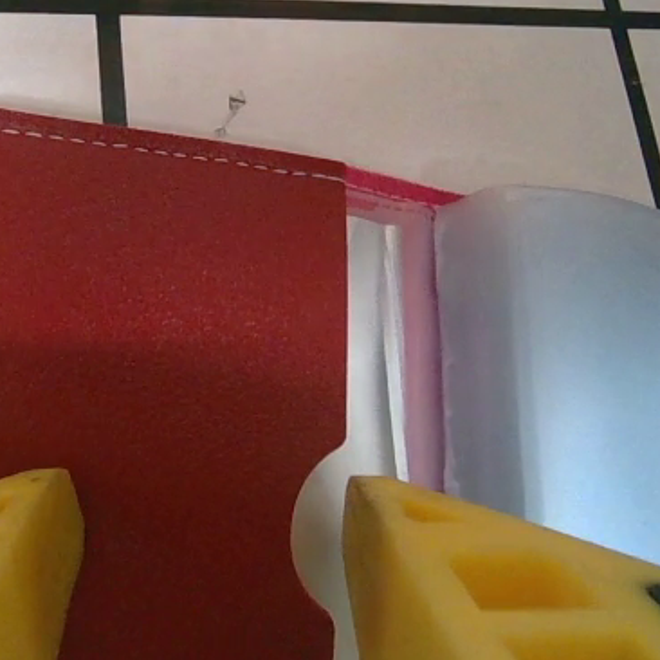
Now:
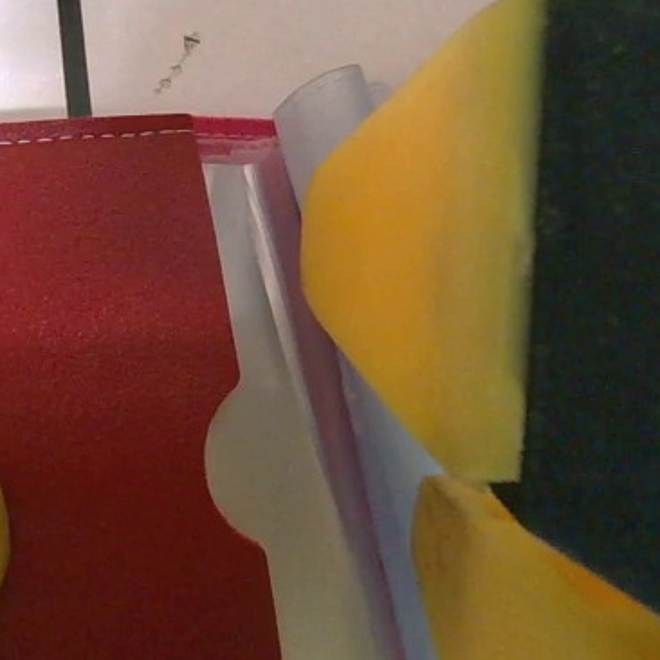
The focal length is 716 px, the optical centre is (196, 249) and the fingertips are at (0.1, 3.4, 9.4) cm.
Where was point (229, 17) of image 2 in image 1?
[280, 75]
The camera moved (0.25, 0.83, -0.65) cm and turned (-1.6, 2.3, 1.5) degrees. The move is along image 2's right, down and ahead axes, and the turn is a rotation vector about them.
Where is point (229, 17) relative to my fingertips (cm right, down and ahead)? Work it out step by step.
Match in image 1: (280, 75)
Lens distortion: small
Corrected for the turn = (280, 75) rotated by (1.6, -2.3, -1.5) degrees = (247, 53)
Parallax in y = 53 - 17 = 36 px
Pixels from centre = 53 - 249 = -196 px
Depth = (focal length * move down - pixels from centre * move ahead) / parallax = (716 * 0.83 - (-196) * (-0.65)) / 36 = (594.28 - 127.4) / 36 = 466.88 / 36 = 13.0 cm
Right of the camera = (x - centre x) * depth / focal length = (229 - 196) * 13.0 / 716 = 0.6 cm
Down from the camera = (y - centre y) * depth / focal length = (17 - 249) * 13.0 / 716 = -4.2 cm
Offset = (right, down, depth) - fingertips = (0.6, -4.2, 13.0) - (0.1, 3.4, 9.4) = (0.5, -7.6, 3.6) cm
Between the fingers? no
